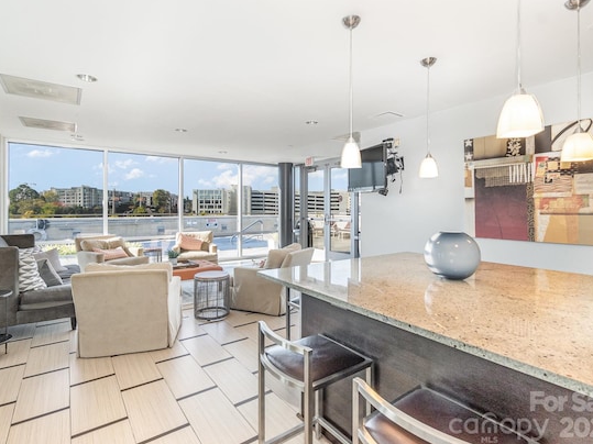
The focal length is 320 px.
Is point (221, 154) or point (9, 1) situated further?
point (221, 154)

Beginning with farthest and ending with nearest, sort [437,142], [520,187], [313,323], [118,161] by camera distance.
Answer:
[118,161]
[437,142]
[520,187]
[313,323]

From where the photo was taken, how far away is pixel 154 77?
300 cm

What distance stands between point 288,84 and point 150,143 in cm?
387

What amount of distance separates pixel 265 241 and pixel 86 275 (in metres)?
6.18

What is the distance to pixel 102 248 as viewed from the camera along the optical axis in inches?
215

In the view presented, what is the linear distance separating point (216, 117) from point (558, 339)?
4193mm

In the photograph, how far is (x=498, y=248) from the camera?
3659mm

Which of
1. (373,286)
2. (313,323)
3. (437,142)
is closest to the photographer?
(373,286)

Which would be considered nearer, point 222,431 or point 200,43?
point 222,431

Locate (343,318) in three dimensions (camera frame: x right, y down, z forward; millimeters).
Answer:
(263, 538, 1806)

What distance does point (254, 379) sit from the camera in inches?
99.9

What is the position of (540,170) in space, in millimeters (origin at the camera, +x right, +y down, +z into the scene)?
(2445, -514, 3266)

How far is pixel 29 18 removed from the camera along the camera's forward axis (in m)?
2.06

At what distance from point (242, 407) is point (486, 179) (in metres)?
3.40

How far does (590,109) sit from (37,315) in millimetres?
5592

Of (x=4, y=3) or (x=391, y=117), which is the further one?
(x=391, y=117)

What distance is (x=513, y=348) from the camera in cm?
94

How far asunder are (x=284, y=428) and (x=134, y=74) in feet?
10.3

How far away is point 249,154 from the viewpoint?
724 centimetres

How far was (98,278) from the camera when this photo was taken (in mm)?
2770

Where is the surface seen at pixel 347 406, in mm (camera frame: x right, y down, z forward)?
(280, 1026, 1800)

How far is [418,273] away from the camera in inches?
80.0
